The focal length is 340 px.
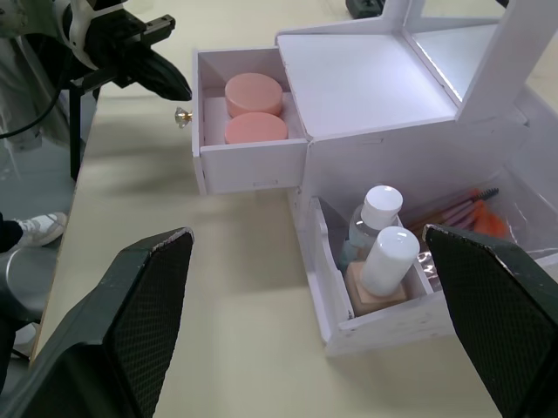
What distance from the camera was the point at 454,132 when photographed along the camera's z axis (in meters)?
0.25

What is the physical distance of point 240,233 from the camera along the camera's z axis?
331 millimetres

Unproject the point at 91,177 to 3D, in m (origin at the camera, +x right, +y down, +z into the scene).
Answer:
(-0.205, -0.031, 0.371)

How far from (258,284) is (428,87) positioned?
217mm

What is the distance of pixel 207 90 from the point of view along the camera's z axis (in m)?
0.34

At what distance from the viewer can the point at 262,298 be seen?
0.29 meters

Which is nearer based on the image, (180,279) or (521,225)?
(180,279)

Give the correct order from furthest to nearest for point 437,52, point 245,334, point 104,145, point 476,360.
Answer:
point 104,145, point 437,52, point 245,334, point 476,360

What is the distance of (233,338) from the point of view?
0.27 meters

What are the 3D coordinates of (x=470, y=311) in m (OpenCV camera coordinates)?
(0.045, 0.025, 0.081)

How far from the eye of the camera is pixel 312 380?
255 millimetres

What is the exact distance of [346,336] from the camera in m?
0.23

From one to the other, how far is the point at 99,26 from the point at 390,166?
276 millimetres

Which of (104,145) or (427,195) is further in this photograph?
(104,145)

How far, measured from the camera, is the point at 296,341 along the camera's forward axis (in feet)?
0.89

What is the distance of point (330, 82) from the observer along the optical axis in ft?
0.93

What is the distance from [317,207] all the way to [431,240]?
17.4 cm

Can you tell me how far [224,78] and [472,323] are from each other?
0.31 m

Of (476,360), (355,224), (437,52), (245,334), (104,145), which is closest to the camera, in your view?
(476,360)

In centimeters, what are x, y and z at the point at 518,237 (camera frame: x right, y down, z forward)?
(19.5, 2.6, 28.1)

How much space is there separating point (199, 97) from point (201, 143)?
0.05 metres

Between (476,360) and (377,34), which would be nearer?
(476,360)

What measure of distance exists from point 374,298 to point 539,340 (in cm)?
16.3
